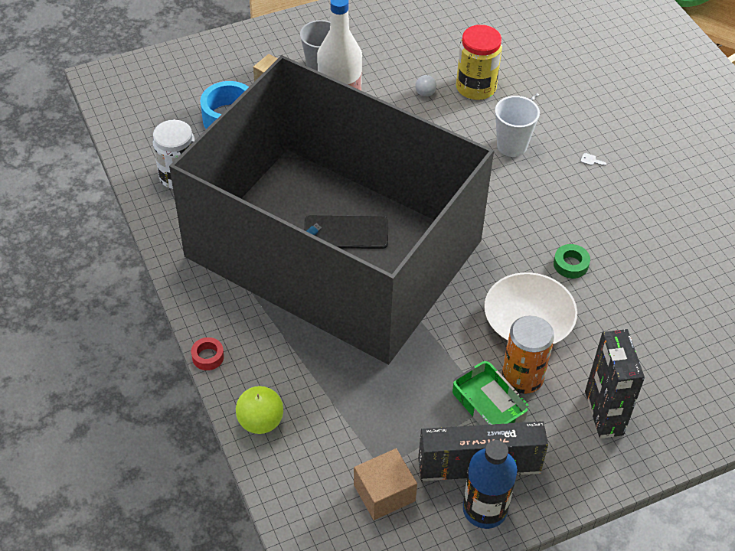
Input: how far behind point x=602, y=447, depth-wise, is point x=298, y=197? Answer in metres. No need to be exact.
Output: 0.3
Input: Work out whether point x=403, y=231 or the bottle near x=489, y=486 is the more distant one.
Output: point x=403, y=231
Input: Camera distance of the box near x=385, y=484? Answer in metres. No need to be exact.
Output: 1.7
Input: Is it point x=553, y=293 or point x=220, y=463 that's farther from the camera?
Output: point x=220, y=463
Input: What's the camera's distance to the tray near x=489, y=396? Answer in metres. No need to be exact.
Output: 1.8
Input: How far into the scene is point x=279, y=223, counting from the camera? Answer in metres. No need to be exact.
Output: 1.8
